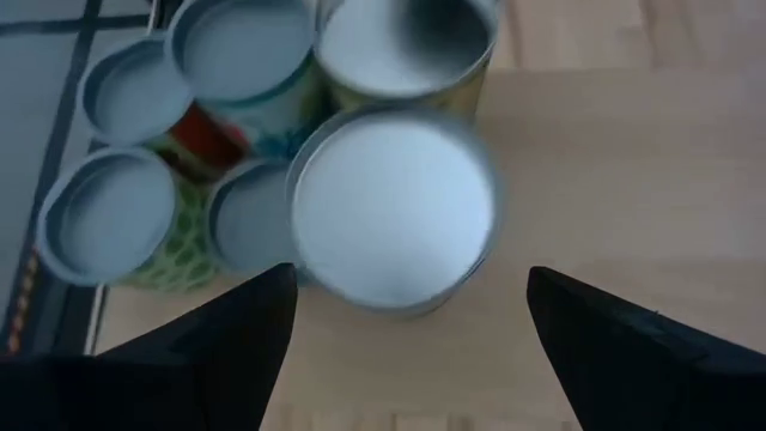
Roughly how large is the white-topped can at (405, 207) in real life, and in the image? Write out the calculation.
Actual span ≈ 6.4 cm
Edges: (290, 207), (499, 207)
Span in pixels = 499 - 290 = 209 px
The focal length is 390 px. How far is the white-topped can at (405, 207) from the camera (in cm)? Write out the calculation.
Depth = focal length · actual span / span in pixels = 390 · 6.4 / 209 = 11.9 cm
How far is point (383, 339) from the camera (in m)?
0.201
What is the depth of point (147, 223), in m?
0.175
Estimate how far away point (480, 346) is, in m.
0.196
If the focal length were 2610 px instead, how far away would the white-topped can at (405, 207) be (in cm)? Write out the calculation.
Depth = focal length · actual span / span in pixels = 2610 · 6.4 / 209 = 79.9 cm
